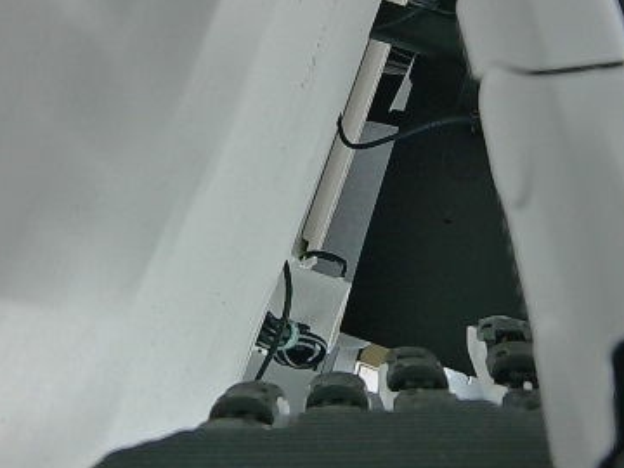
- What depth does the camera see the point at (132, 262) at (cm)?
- 27.2 cm
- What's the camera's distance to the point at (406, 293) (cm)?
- 74.9 cm
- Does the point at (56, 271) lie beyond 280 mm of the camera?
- no
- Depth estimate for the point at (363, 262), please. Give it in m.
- 0.764 m
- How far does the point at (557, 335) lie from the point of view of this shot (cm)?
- 8.0 cm
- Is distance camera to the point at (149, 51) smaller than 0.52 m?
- yes
